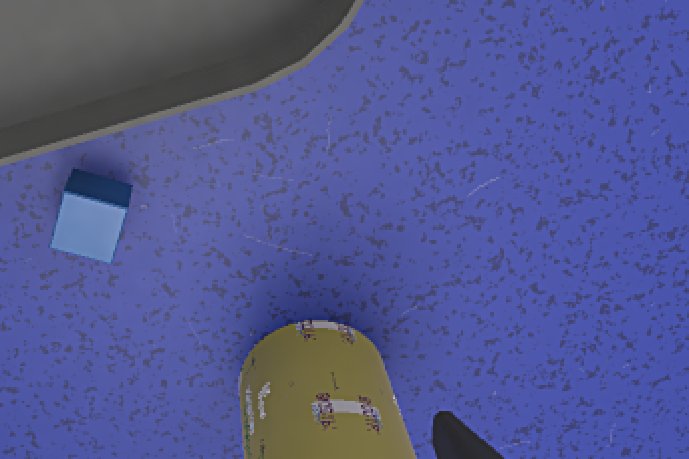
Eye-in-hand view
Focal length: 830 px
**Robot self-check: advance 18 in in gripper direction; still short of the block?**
no

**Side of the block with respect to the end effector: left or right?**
left

